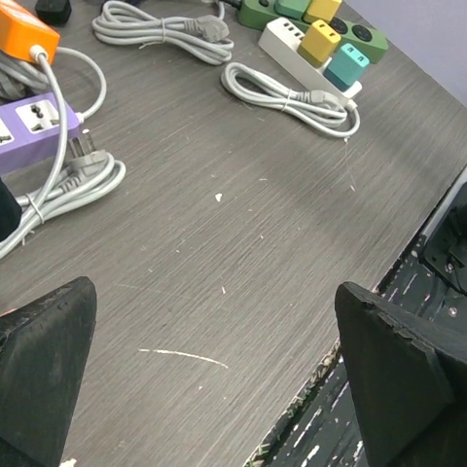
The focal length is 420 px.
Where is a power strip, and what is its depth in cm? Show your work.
Position in the image: (280, 39)
Opposite edges: (266, 26), (349, 100)
Apparent size = sqrt((349 - 266)^2 + (100 - 26)^2) = 111 px
Physical size: about 15.3 cm
Depth = focal length * physical size / apparent size = 420 * 15.3 / 111 = 57.9 cm
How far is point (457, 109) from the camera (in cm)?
70.2
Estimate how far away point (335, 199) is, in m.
0.508
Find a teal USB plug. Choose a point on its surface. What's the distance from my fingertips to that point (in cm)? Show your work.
Where the fingertips would meet: at (214, 287), depth: about 14.9 cm
Teal USB plug: at (349, 63), depth: about 53.5 cm
Forward = object depth - fingertip depth = 53.5 - 14.9 = 38.6 cm
Right of the fingertips: about 16.7 cm
Down from the fingertips: about -23.9 cm
Distance = sqrt(forward^2 + right^2 + down^2) = sqrt(38.6^2 + 16.7^2 + (-23.9)^2) = 48.4 cm
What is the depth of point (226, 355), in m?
0.376
